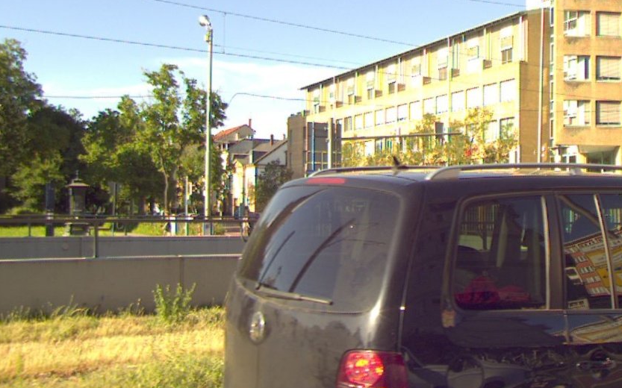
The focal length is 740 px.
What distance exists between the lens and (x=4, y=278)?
859 cm

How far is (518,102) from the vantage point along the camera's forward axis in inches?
2681

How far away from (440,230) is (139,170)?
64756mm

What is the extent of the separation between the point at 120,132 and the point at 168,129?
1123 cm

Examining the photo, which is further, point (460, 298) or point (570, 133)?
point (570, 133)

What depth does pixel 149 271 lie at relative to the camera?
9304mm

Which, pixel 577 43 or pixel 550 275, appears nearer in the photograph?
pixel 550 275

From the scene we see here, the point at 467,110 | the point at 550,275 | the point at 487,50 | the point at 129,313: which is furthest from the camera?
the point at 487,50

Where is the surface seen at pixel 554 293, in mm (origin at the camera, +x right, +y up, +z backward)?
(936, -369, -2749)

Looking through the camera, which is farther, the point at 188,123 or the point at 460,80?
the point at 460,80

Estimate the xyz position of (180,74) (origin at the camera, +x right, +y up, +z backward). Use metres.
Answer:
(-9.80, 8.77, -57.23)

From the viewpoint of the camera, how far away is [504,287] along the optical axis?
3142 mm

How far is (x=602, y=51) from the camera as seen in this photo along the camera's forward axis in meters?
58.0

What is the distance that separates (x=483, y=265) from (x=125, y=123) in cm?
6344

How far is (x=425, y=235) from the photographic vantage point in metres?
2.60

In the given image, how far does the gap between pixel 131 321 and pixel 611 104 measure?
5730 cm

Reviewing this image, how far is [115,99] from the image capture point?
64.7 m

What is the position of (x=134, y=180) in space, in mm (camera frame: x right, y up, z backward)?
(-15213, 1145, -65637)

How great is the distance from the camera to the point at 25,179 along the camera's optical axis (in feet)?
262

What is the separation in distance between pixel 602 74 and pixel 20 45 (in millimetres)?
47298

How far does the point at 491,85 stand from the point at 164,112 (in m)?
33.0

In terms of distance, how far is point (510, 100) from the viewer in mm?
68596

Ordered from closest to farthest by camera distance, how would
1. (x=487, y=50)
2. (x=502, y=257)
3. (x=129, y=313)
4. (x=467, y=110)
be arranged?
(x=502, y=257), (x=129, y=313), (x=467, y=110), (x=487, y=50)
